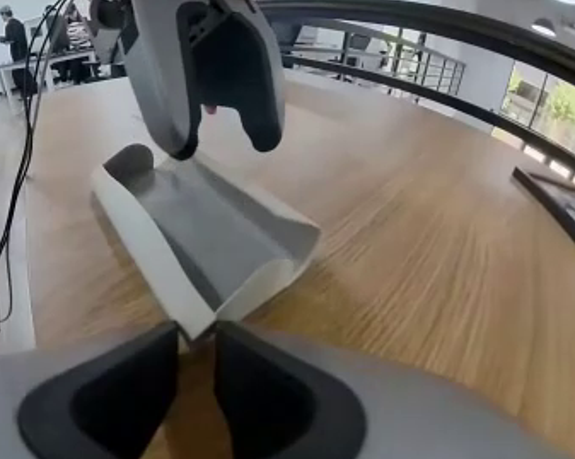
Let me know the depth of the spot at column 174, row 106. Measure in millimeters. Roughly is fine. About 94 millimeters.
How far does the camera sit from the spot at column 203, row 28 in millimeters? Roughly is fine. About 138 millimeters.
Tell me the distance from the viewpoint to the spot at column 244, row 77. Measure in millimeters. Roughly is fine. About 153 millimeters.
